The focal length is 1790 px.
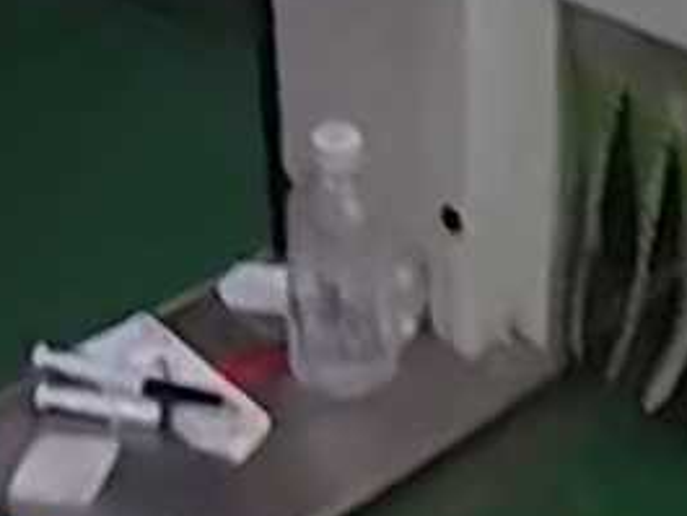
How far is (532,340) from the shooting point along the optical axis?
3.662ft

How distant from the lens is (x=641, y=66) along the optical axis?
3.251 ft

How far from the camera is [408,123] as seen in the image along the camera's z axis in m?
1.208

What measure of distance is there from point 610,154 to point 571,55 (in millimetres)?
73

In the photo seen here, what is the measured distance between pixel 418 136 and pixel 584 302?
17.6 cm

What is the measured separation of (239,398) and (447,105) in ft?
0.746

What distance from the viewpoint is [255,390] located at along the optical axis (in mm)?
1157

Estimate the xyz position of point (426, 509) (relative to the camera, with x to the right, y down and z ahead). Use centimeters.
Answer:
(4.9, 14.8, 105.5)

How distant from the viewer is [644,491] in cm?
104.2

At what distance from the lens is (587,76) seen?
1020 millimetres

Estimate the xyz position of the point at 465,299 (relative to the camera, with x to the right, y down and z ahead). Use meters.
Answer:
(0.076, 0.026, 1.119)

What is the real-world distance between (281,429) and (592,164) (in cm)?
24.6

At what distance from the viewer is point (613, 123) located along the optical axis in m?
1.039

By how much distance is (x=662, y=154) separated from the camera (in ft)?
3.335

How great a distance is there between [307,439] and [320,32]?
299 mm

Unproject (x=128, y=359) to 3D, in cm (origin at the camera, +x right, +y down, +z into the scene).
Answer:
(-13.7, 6.4, 113.5)

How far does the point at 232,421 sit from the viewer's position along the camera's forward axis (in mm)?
1103

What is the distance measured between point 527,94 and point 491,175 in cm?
5.6
